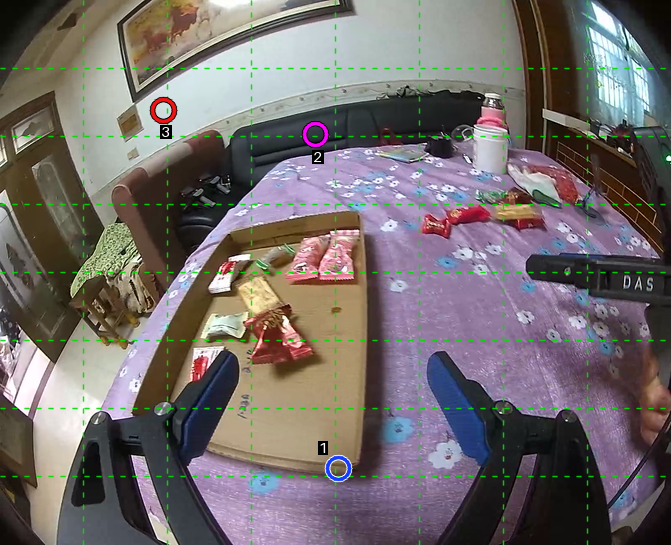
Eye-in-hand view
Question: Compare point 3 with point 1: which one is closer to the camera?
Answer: point 1

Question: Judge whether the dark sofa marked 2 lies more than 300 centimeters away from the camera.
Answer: no

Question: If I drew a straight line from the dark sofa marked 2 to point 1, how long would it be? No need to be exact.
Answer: 163 centimeters

